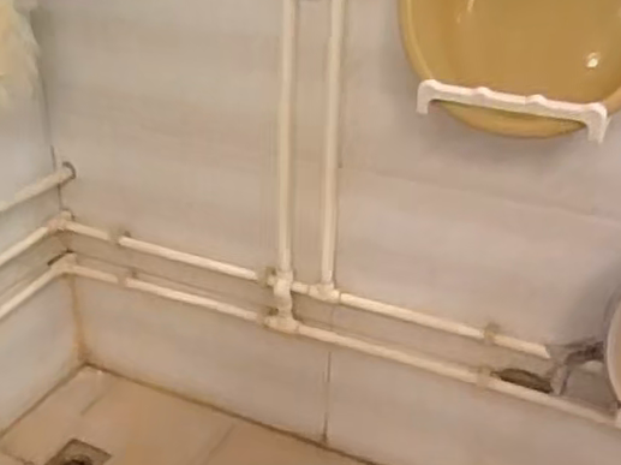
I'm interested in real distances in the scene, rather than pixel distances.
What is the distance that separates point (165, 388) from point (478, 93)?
3.534 feet

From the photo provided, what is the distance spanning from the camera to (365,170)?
1.196 meters

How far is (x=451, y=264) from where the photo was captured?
1.211 meters

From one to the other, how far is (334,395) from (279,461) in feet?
0.531

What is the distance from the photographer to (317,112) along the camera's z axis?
3.855ft

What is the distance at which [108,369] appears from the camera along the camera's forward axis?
1725 millimetres

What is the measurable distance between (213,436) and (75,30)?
0.806m

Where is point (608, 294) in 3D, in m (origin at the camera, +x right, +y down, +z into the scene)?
(0.412, 0.090, 1.108)

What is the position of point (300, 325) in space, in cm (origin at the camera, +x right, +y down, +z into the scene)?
(-2.0, 16.7, 137.2)

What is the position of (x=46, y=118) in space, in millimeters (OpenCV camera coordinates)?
(-502, -213, 1451)

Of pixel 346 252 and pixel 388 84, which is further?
pixel 346 252

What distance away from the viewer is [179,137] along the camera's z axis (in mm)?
1419

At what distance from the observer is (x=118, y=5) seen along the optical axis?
1.327 m

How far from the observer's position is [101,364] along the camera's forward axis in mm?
1724

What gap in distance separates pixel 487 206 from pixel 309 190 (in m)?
0.275

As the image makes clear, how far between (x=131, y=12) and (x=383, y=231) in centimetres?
56.7

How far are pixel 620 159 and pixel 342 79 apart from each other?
0.388 metres

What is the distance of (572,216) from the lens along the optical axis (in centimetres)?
109.3

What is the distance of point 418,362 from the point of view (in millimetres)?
1311
